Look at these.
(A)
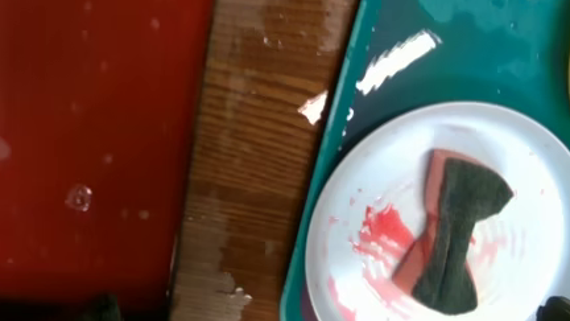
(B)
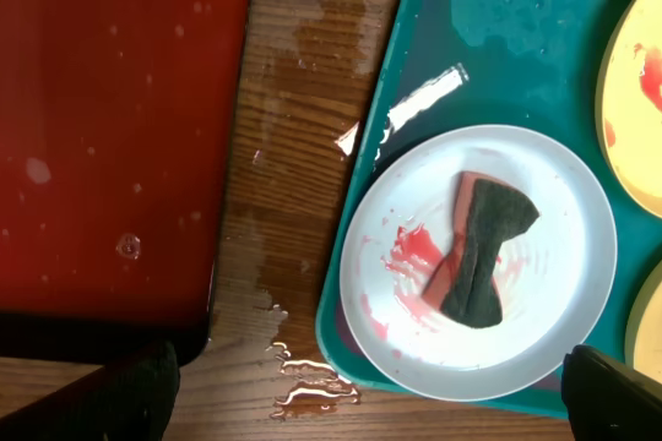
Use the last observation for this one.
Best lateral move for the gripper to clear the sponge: left.
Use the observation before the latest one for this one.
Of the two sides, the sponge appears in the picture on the right.
